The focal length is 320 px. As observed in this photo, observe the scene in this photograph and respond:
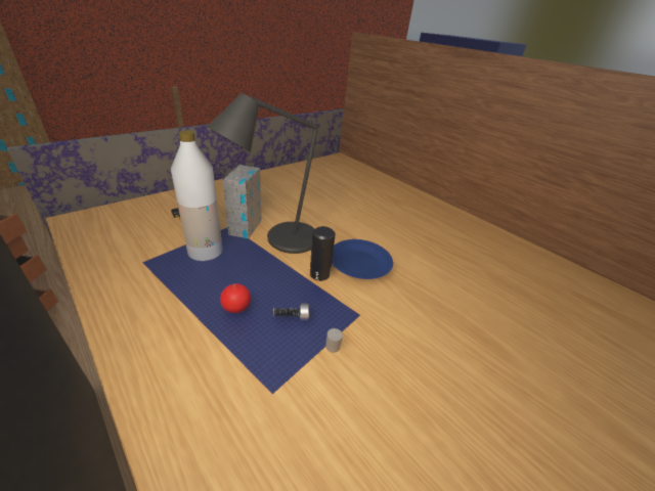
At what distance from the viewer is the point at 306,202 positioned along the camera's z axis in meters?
1.132

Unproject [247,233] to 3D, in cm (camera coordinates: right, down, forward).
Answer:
(-22.8, -3.3, 90.8)

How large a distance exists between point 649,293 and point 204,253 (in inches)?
46.56

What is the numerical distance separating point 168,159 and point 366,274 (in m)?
0.778

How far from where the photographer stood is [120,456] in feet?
3.750

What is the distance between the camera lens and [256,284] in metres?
0.769

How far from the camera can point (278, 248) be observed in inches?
34.48

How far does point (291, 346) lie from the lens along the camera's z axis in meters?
0.637

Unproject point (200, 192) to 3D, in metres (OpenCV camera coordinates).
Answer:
(-0.285, -0.118, 0.718)

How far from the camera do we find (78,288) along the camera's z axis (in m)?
0.709

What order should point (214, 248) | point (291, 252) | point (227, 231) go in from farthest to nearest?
point (227, 231), point (291, 252), point (214, 248)

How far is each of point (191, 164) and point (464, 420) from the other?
0.720 metres

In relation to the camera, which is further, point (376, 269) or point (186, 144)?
point (376, 269)

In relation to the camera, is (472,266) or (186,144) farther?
(472,266)

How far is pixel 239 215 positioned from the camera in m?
0.877

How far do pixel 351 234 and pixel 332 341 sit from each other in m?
0.436

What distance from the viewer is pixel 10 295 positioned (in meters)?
0.719

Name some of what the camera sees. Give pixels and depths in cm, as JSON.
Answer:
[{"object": "cylinder", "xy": [334, 340], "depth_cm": 61.4}, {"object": "bolt", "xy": [294, 312], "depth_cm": 67.8}, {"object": "plate", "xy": [361, 259], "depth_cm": 88.4}, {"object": "box", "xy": [243, 201], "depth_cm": 84.9}]
